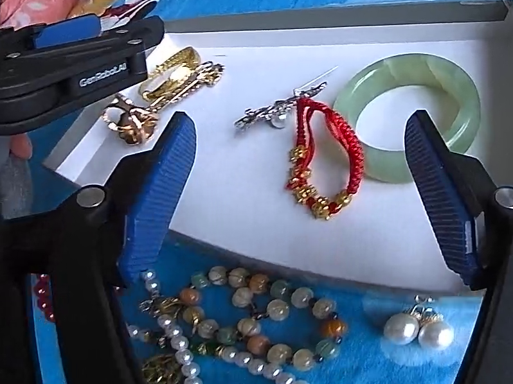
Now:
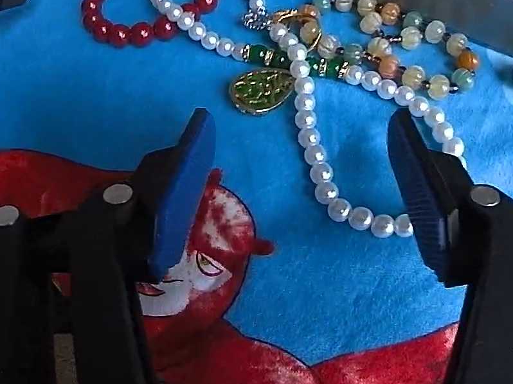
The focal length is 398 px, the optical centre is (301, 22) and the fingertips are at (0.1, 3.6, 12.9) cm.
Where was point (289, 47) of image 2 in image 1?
[173, 338]
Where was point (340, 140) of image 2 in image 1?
out of view
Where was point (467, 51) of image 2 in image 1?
[332, 316]
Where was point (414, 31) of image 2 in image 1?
[280, 303]
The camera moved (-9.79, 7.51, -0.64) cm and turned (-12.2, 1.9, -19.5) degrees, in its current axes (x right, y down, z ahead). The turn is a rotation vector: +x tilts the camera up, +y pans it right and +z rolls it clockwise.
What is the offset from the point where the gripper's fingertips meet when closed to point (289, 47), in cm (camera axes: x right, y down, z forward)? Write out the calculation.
In image 1: (173, 338)
Lens distortion: too large to triangulate
Depth by eye ≈ 15.8 cm
Right of the camera = (x − centre x) × depth ÷ focal length = (289 − 301) × 15.8 ÷ 398 = -0.5 cm
Down from the camera = (y − centre y) × depth ÷ focal length = (47 − 22) × 15.8 ÷ 398 = 1.0 cm
Offset = (right, down, depth) − fingertips = (-0.5, 1.0, 15.8) − (0.1, 3.6, 12.9) = (-0.6, -2.6, 2.9) cm
Between the fingers? no
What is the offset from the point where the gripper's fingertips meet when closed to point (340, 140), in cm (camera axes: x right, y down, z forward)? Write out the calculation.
In image 1: out of view, so can't triangulate
Depth by eye ≈ 13.8 cm
Right of the camera ≈ 1.4 cm
Down from the camera ≈ 4.3 cm
Offset = (right, down, depth) − fingertips = (1.4, 4.3, 13.8) − (0.1, 3.6, 12.9) = (1.3, 0.7, 0.9) cm
Between the fingers? maybe
